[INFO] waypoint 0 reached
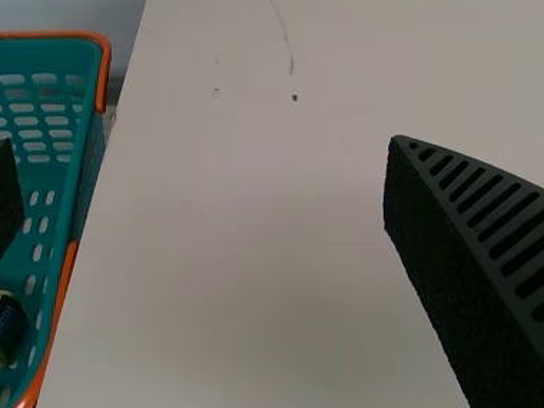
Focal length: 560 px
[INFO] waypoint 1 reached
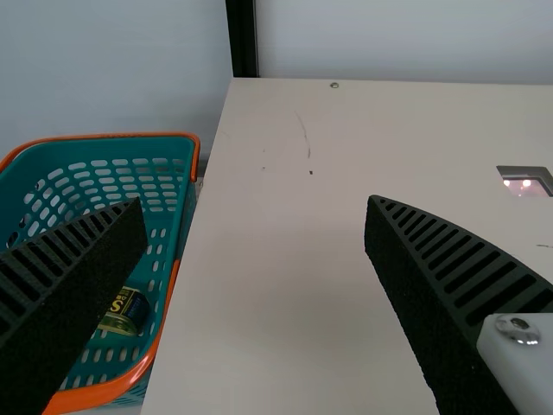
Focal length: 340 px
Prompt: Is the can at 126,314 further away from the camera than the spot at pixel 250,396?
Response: Yes.

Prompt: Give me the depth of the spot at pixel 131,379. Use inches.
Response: 10.7

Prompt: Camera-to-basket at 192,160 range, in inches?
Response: 18.3

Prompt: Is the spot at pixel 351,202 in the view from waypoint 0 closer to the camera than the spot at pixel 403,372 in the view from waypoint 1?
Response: No.

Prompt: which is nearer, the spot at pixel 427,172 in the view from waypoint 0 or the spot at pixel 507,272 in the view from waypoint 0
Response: spot at pixel 507,272 in the view from waypoint 0

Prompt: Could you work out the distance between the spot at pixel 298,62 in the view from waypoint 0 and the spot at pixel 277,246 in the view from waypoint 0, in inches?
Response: 6.6

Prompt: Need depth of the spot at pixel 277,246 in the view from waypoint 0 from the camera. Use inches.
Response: 13.1

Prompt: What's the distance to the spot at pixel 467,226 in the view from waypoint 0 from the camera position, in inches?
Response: 3.8

